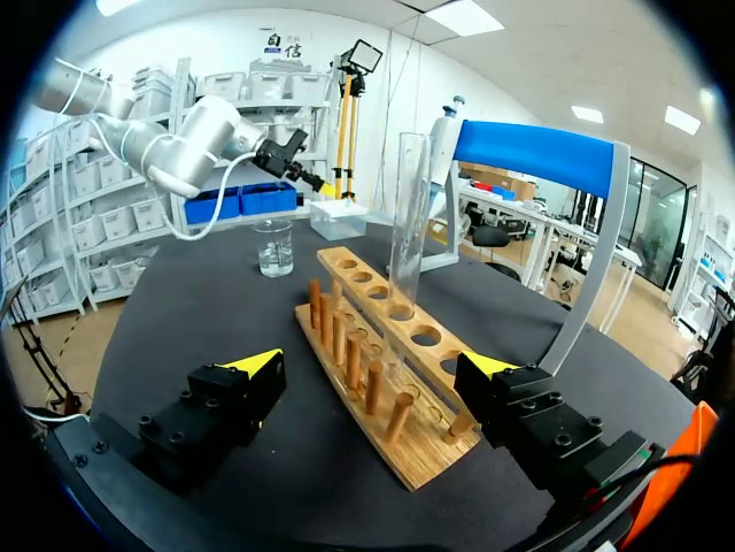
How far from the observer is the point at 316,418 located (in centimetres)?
17.4

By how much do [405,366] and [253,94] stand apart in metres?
1.88

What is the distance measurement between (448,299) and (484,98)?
4078 mm

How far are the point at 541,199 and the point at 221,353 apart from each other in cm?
491.9

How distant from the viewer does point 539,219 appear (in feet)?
4.57

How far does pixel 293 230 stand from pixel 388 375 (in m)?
0.49

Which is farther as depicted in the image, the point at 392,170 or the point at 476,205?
the point at 476,205

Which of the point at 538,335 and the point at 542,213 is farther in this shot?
the point at 542,213

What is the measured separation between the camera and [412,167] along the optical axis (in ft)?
0.42

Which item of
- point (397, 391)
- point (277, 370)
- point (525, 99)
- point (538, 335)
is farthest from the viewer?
point (525, 99)

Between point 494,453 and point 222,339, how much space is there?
30.6 centimetres

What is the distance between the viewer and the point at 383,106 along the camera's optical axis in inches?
88.11

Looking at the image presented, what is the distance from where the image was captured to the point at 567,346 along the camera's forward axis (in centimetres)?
17.7

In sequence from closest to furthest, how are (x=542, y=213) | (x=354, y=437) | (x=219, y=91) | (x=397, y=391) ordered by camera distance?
(x=354, y=437) < (x=397, y=391) < (x=219, y=91) < (x=542, y=213)

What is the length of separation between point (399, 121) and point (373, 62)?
1.16 meters

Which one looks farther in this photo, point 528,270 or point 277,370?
point 528,270

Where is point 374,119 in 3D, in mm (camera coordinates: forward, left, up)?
(2260, -26, 1608)

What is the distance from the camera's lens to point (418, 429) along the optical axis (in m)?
0.16

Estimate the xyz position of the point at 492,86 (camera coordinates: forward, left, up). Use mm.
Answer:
(2817, -1992, 3022)

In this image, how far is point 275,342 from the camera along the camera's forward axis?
0.823 feet

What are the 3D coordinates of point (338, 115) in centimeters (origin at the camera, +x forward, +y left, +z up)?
(157.0, 26.1, 116.2)

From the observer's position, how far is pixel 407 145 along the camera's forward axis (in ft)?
0.40

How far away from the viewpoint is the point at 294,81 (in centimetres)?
130.5
